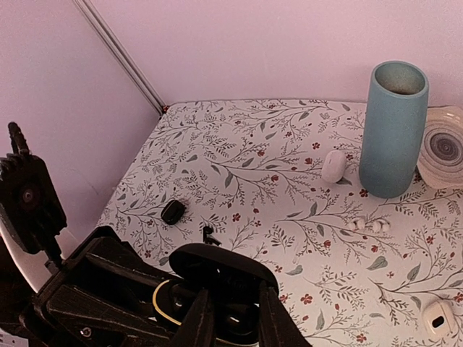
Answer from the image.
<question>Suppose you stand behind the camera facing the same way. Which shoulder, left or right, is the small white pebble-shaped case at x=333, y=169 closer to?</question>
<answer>right</answer>
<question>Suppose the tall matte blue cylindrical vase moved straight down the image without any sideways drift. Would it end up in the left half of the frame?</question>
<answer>no</answer>
